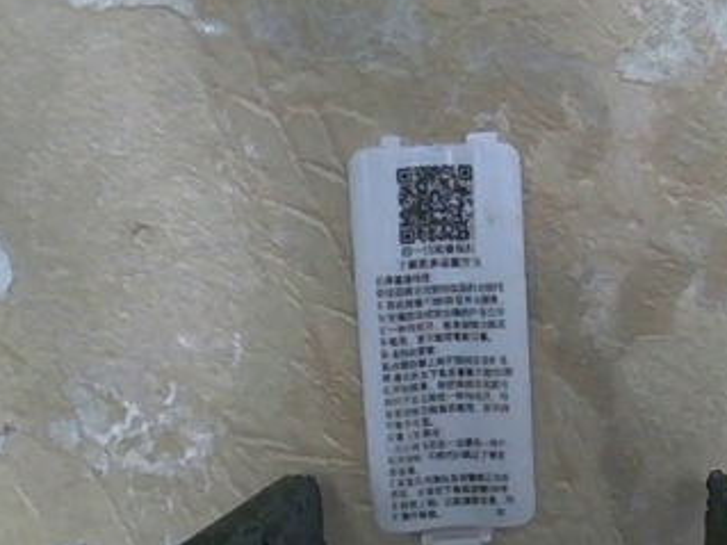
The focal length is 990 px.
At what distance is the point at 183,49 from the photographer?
0.462 feet

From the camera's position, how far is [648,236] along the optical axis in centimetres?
14.0

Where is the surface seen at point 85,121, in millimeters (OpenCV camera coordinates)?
(-37, -20, 144)

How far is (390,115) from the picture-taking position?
140mm

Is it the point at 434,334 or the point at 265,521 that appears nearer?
the point at 265,521

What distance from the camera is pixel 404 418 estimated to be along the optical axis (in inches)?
5.69

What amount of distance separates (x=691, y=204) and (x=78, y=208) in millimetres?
87

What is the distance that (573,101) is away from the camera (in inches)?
5.38

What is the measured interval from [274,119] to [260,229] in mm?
16

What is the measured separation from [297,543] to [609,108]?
2.84 inches

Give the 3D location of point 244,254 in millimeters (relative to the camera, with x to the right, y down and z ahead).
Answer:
(-16, -2, 147)

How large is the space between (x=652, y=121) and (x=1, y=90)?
0.089m

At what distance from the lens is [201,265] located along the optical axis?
0.148 meters

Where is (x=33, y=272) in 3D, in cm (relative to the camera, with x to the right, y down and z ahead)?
(-4.6, 0.0, 15.0)

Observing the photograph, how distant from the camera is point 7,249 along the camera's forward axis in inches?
5.90

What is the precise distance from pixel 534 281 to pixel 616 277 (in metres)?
0.012

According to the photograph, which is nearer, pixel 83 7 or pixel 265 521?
pixel 265 521

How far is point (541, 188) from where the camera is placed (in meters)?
0.140

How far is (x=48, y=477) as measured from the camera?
15.8cm

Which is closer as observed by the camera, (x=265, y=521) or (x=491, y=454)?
(x=265, y=521)

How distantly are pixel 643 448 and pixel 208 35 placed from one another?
8.7cm
